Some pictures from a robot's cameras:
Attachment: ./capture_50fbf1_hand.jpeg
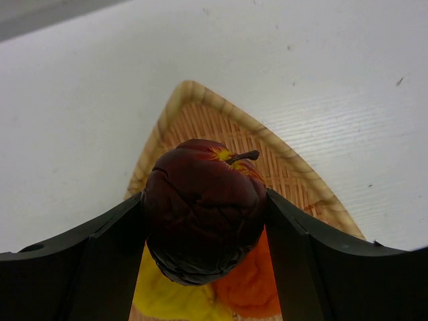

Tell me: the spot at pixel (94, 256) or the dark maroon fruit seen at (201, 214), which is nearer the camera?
The spot at pixel (94, 256)
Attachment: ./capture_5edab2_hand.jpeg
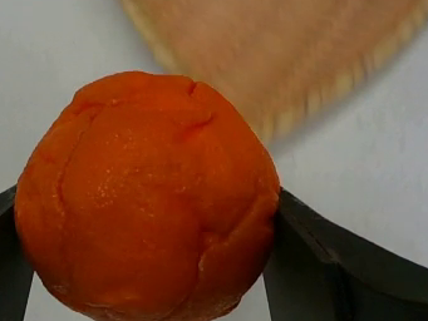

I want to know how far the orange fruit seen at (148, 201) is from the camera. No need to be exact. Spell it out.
One hundred millimetres
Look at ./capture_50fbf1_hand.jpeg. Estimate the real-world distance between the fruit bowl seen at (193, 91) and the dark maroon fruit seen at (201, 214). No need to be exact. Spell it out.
Ninety-nine millimetres
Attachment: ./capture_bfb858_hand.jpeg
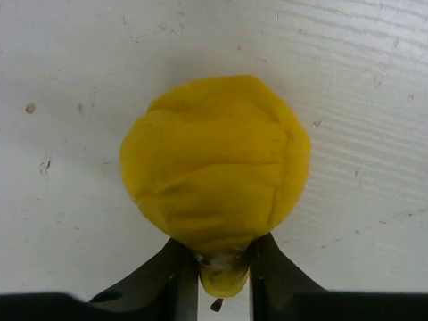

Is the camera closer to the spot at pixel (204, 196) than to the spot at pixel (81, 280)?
Yes
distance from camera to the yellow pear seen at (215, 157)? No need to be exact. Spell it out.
One hundred ten millimetres
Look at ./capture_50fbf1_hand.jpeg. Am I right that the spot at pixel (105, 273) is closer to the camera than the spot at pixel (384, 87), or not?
Yes
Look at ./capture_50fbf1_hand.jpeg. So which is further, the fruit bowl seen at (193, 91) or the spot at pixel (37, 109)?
The spot at pixel (37, 109)
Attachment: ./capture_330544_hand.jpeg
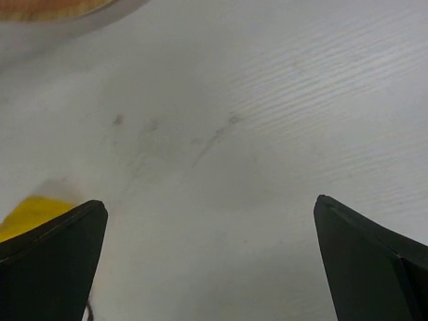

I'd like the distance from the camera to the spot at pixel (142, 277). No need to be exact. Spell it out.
Two hundred ninety-seven millimetres
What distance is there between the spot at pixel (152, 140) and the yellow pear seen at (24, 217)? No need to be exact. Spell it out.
One hundred nineteen millimetres
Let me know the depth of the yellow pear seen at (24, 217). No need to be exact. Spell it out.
Two hundred ninety-two millimetres
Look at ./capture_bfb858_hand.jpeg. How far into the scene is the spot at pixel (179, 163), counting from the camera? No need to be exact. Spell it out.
One hundred eleven millimetres
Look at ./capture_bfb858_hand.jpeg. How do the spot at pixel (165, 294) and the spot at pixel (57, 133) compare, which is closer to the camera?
The spot at pixel (165, 294)
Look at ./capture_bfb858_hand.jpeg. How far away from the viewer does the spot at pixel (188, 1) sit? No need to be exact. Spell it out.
One hundred forty-four millimetres
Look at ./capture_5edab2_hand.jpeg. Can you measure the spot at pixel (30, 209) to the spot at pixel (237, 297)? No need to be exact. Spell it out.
Fifty-three millimetres
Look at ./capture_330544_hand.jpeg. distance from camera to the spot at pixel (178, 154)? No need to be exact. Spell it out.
Two hundred ninety-one millimetres
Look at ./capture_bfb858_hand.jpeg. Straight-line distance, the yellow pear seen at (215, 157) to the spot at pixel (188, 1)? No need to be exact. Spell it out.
Seventy-two millimetres
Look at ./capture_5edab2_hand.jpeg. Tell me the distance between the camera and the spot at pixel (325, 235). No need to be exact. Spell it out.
One hundred one millimetres
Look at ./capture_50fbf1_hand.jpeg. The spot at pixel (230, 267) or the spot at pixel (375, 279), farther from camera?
The spot at pixel (230, 267)
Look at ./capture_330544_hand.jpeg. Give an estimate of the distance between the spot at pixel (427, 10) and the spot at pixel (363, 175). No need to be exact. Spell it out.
One hundred twenty-one millimetres
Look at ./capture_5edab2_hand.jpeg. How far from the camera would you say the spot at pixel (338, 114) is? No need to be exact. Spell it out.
Two hundred sixty-eight millimetres
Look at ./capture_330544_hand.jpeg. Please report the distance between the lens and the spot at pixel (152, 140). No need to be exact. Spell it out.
Two hundred ninety-seven millimetres
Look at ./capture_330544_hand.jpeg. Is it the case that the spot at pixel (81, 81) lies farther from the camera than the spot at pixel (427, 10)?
Yes
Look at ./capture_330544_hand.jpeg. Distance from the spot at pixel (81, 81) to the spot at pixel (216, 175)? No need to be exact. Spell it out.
One hundred forty-four millimetres
